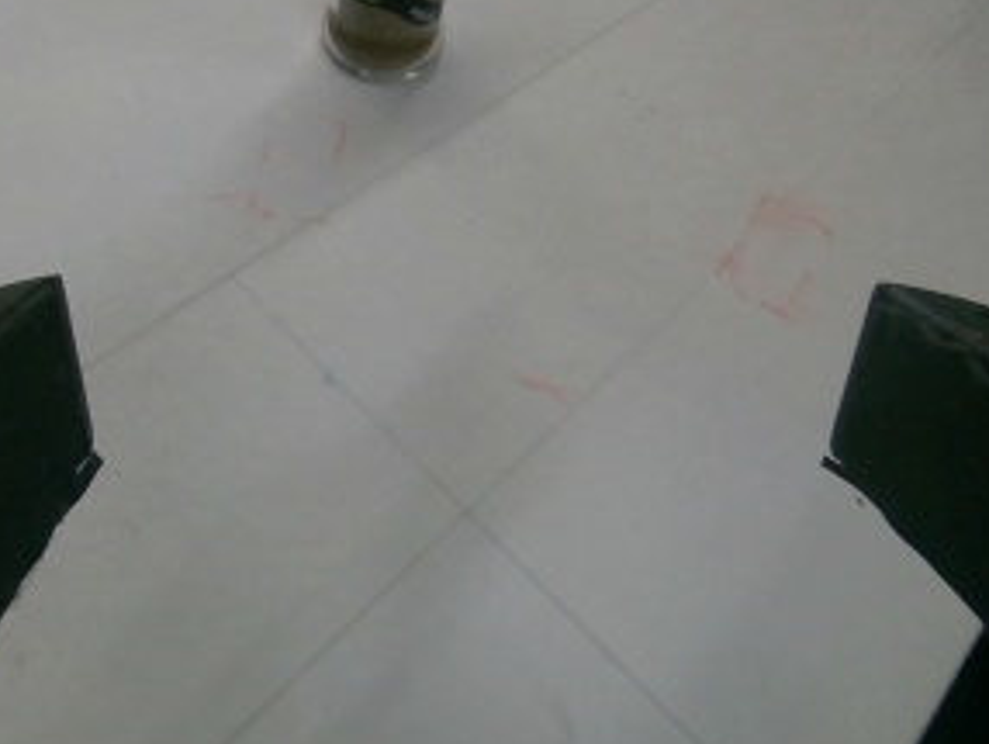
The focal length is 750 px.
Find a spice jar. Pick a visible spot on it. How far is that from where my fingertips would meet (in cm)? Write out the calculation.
Where the fingertips would meet: at (448, 341), depth ~ 10.8 cm
Spice jar: at (382, 22), depth ~ 23.2 cm
Ahead = object depth - fingertip depth = 23.2 - 10.8 = 12.4 cm
Right of the fingertips ~ -1.5 cm
Down from the fingertips ~ -10.5 cm
Straight-line distance = sqrt(ahead**2 + right**2 + down**2) = sqrt(12.4**2 + (-1.5)**2 + (-10.5)**2) = 16.3 cm
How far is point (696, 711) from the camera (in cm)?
16.6
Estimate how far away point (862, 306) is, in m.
0.229
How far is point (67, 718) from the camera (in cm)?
15.1
